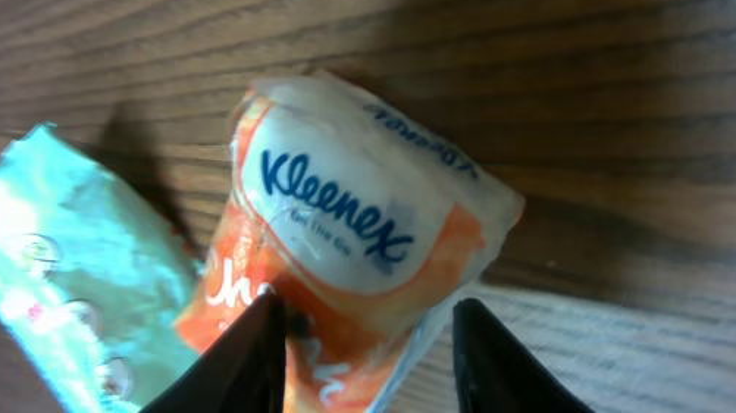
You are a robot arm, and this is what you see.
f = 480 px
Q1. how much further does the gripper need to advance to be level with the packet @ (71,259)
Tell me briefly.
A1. Estimated 2.1 cm.

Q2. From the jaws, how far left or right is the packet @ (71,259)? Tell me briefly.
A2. 7.6 cm to the left, roughly.

